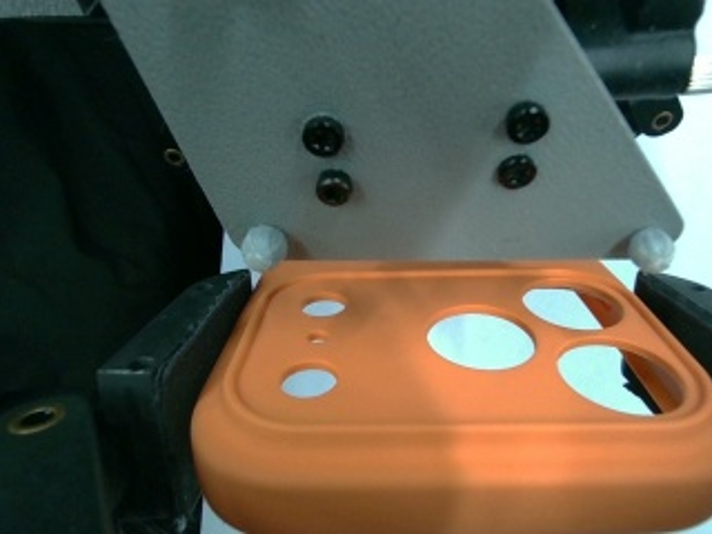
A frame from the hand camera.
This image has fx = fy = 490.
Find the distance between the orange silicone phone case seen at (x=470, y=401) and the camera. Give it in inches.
That's 2.4 inches.

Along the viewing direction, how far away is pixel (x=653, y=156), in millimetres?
Roughly 242 millimetres.

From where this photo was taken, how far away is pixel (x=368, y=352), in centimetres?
That's 7.1 centimetres.

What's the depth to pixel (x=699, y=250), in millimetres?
Roughly 234 millimetres.

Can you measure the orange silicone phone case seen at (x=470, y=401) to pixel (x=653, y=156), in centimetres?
Roughly 24.3 centimetres in a straight line.

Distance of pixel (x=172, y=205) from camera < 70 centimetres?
yes

